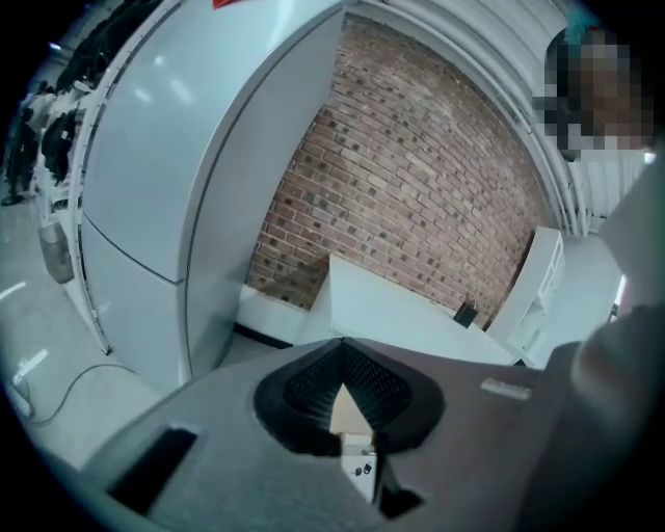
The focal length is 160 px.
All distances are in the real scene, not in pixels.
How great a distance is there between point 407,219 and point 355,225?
1.018 feet

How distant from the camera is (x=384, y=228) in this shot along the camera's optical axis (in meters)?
0.848

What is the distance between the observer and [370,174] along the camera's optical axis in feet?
2.486

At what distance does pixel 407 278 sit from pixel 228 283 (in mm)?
973

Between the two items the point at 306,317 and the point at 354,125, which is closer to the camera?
the point at 354,125

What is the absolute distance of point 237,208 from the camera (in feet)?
1.286

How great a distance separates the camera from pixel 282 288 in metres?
0.898

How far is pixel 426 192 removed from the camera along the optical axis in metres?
0.807

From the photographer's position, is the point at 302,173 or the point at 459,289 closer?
the point at 302,173

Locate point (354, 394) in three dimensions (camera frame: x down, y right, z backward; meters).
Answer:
(0.092, 0.012, -0.091)

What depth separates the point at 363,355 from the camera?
0.281ft

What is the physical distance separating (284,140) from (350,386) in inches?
26.09

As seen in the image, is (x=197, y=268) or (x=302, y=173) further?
(x=302, y=173)

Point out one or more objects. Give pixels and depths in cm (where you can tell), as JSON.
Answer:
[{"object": "brick wall", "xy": [416, 176], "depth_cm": 77.5}, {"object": "tall white cabinet", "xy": [156, 187]}]

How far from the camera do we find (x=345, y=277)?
604mm

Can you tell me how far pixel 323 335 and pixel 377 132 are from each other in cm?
98.4

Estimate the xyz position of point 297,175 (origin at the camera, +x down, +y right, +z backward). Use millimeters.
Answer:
(-454, -204, -729)

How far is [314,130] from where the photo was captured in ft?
2.186
